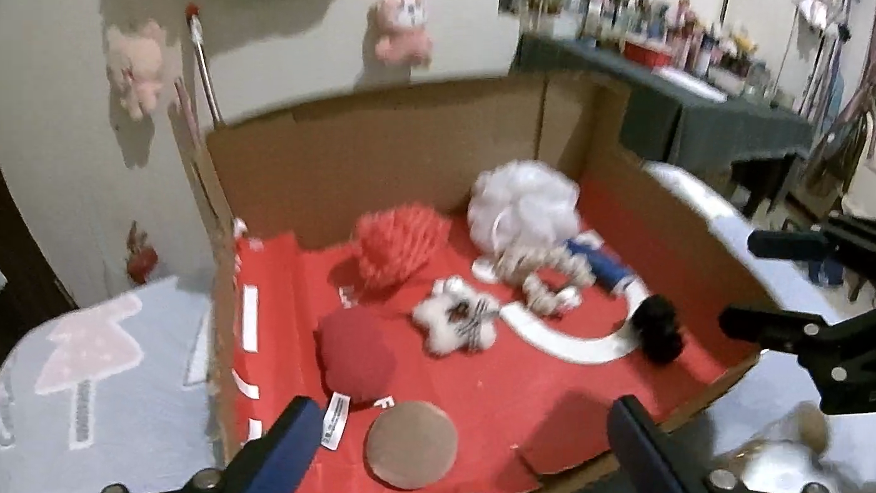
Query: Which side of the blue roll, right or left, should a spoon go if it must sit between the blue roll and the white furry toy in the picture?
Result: left
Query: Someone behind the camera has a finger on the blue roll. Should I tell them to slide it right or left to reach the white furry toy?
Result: left
